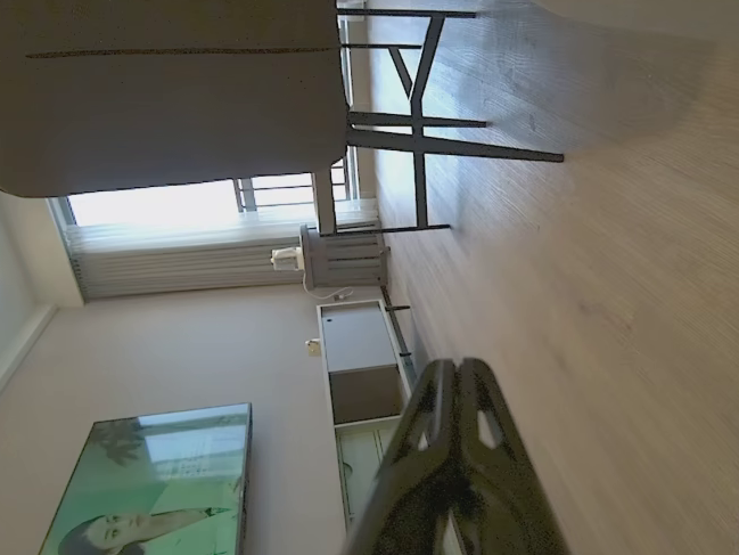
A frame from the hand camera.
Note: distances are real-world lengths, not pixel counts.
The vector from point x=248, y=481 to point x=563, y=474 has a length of 180 centimeters.
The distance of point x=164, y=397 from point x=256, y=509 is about 101 centimeters.
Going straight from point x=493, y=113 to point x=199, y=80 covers 79 centimeters.
